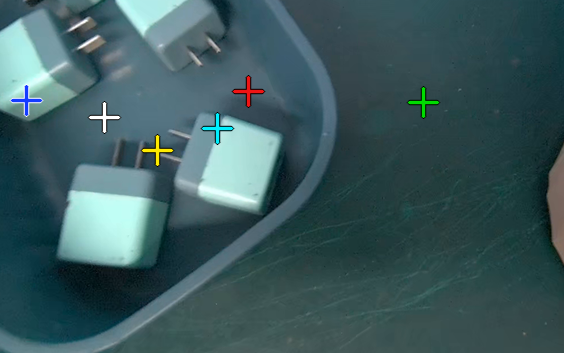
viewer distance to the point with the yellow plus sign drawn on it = 24.3 centimeters.
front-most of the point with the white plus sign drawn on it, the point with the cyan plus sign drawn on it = The point with the cyan plus sign drawn on it.
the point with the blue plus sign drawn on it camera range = 23.7 centimeters.
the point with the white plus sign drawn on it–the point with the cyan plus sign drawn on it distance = 8.1 centimeters.
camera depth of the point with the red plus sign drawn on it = 24.6 centimeters.
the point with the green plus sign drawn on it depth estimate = 23.1 centimeters.
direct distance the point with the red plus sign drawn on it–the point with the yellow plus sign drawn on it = 6.4 centimeters.
